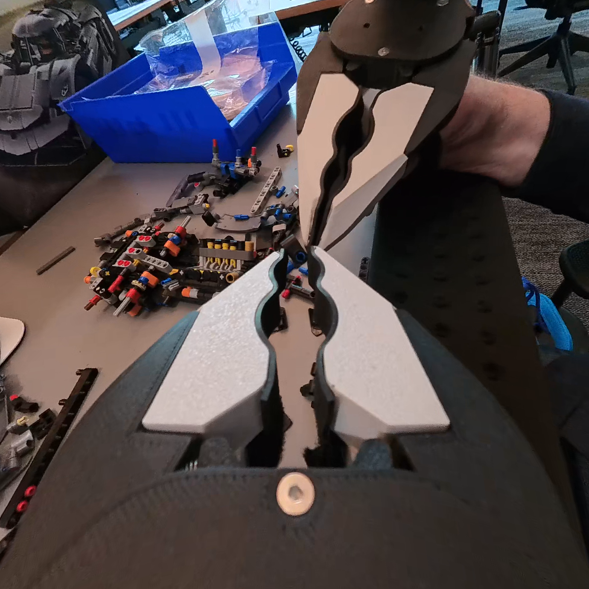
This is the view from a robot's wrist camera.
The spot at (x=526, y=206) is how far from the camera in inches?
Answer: 45.2
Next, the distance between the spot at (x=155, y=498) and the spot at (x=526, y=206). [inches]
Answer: 58.3
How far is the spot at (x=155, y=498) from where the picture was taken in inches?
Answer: 2.0
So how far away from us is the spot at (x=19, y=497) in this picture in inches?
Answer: 7.9
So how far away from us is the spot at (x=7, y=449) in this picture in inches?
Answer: 9.1
